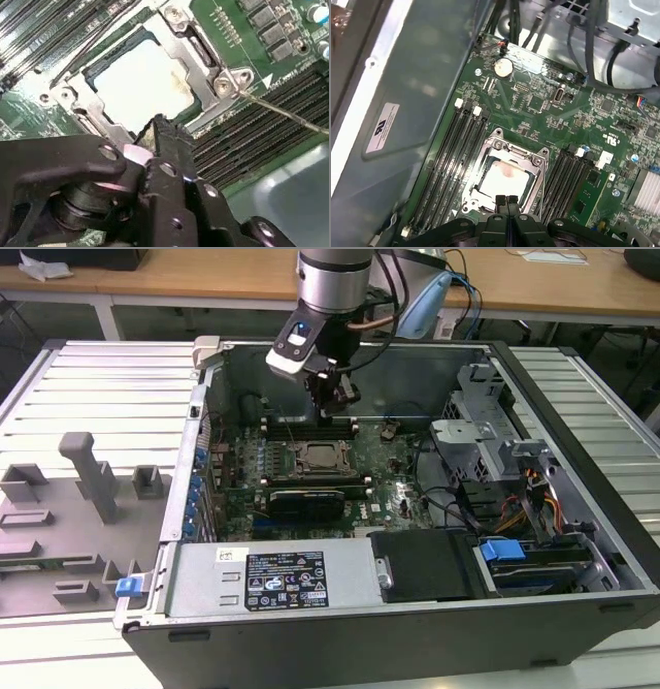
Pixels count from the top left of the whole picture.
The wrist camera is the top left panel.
Roughly how far is the surface at [49, 74] from the cpu at [191, 35] in the actual scene? No need to be exact.

8cm.

How far is the surface at [35, 80] from me, looking through this camera? No need to be exact.

21cm.

Give the depth of the surface at [223, 75] relative to the camera. No need to be exact.

21cm.

Please report the distance between the lens and the cpu at [191, 35]. No need to be exact.

21cm.

How far is the surface at [211, 66] from where the picture was taken? No need to be exact.

21cm.

Let me know the depth of the surface at [87, 110]. No need to be exact.

21cm.

Any idea how far the surface at [35, 80] is from the surface at [223, 75]? No need to be exact.

10cm.

